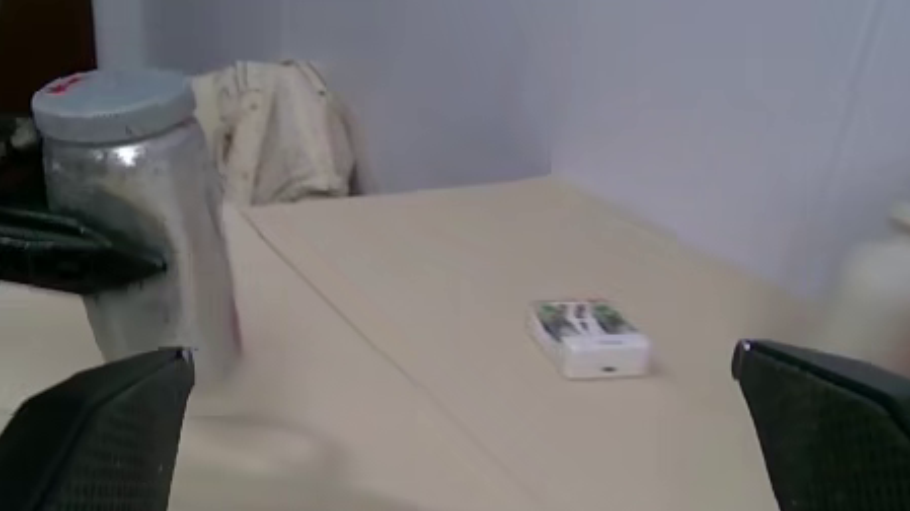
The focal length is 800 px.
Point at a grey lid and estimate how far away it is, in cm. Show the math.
Position in the image: (90, 106)
Endpoints: (33, 106), (193, 106)
Size in the image = 193 - 33 = 160 px
True size ≈ 4.7 cm
Distance = focal length * true size / size in the image = 800 * 4.7 / 160 = 23.5 cm
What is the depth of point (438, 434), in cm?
46.7
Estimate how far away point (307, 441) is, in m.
0.450
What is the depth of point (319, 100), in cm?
134.8
